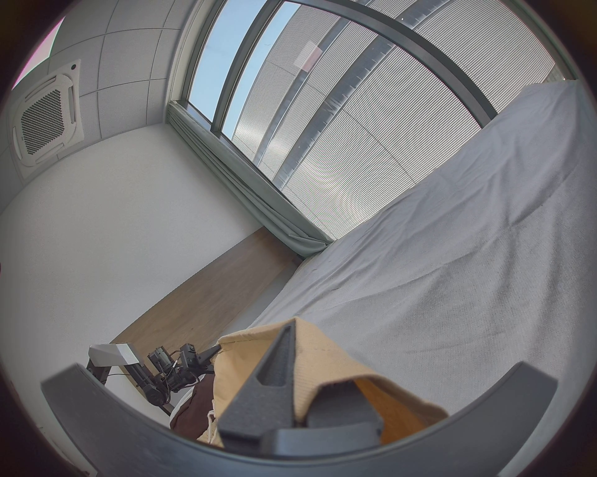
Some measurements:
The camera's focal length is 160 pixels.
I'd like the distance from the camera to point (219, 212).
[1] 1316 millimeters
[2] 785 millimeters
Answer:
[1] 1316 millimeters
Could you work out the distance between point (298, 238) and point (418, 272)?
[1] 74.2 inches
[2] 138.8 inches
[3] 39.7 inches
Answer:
[3] 39.7 inches
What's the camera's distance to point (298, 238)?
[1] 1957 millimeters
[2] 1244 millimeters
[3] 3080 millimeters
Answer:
[2] 1244 millimeters
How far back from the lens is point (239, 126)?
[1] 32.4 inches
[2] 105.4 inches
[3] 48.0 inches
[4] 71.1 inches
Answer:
[3] 48.0 inches
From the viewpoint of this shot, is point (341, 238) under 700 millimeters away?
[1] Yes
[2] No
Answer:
[2] No
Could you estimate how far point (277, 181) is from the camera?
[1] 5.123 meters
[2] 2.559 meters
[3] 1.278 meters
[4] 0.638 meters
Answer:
[3] 1.278 meters
